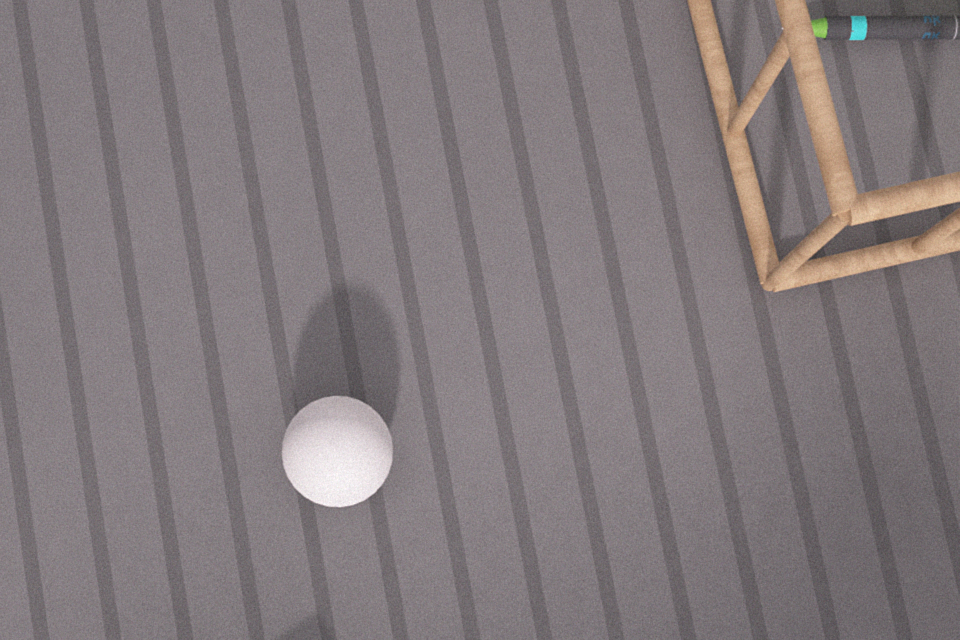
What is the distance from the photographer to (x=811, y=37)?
15.44 inches

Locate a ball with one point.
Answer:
(337,451)

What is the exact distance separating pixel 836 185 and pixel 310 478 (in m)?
0.181

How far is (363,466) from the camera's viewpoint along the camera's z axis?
456mm

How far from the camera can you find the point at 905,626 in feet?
1.572

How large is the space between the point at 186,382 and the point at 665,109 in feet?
0.609

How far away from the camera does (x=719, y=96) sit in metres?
0.497

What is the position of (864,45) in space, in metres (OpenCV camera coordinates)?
(0.132, -0.094, 0.508)

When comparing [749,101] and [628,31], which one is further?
[628,31]

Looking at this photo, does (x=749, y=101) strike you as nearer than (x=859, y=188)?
Yes

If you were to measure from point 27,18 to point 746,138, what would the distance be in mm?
249

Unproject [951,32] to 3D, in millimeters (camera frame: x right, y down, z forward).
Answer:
(159, -97, 501)

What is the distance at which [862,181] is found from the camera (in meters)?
0.501

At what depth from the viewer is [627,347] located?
0.493m

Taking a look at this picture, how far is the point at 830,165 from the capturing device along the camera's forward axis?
387 millimetres

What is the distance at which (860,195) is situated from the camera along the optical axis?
0.387m

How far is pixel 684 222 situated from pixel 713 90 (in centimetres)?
4.5

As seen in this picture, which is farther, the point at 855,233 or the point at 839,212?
the point at 855,233
